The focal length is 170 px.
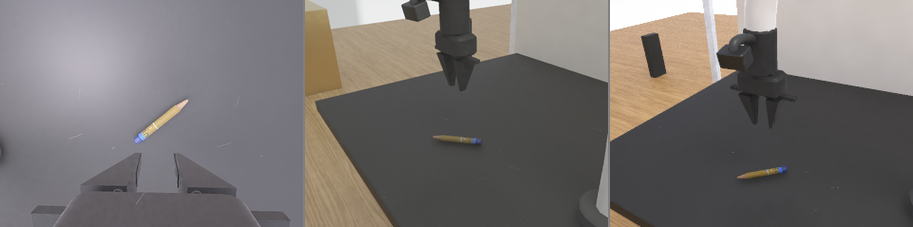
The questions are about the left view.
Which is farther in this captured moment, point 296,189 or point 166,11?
point 296,189

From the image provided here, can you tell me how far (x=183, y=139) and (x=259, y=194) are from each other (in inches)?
6.29

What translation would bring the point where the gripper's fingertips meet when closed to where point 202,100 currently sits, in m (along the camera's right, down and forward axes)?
(0.068, -0.056, 0.105)

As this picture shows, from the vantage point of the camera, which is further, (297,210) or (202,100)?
(297,210)

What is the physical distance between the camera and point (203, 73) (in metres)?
0.238

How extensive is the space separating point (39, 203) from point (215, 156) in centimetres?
30.6

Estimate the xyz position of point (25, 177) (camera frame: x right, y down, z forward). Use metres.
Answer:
(-0.209, 0.106, 0.285)

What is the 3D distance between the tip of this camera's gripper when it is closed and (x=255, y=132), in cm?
18.8

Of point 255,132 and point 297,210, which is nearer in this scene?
point 255,132

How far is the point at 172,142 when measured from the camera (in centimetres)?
26.3

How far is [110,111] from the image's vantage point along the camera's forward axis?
0.255 m

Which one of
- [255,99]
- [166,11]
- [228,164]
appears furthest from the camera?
[228,164]

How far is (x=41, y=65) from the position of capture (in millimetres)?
242

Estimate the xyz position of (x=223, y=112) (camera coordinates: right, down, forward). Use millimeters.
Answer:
(105, -2, 250)

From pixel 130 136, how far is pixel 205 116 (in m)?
0.117

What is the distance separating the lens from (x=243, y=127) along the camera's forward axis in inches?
10.04

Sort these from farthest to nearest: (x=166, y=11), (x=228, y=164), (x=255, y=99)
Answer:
(x=228, y=164), (x=255, y=99), (x=166, y=11)

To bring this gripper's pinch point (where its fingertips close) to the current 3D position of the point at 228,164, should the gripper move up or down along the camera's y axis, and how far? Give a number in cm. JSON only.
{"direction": "down", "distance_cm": 4.3}

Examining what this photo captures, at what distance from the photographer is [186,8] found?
0.220 m

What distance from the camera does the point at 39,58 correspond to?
0.239 metres

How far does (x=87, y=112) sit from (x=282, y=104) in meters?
0.282

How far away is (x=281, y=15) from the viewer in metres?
0.219

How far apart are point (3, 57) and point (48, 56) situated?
6.4 cm

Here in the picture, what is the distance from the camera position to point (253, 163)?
0.880 feet

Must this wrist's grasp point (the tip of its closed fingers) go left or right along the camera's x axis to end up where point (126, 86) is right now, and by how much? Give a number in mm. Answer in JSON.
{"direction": "left", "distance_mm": 41}

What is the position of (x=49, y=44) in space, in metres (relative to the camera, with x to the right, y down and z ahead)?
(-0.140, -0.094, 0.235)

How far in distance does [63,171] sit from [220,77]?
284 mm
